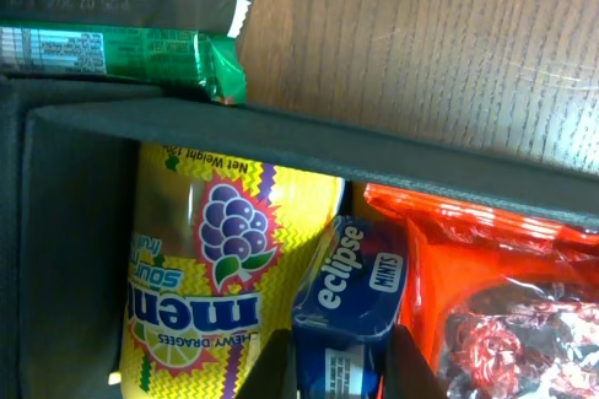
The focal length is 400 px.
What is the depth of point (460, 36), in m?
0.141
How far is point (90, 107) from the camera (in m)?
0.075
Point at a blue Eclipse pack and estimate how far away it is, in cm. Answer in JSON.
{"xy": [349, 298], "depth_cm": 8.5}
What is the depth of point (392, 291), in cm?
8.8
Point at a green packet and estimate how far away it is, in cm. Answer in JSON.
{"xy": [173, 57], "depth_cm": 11.9}
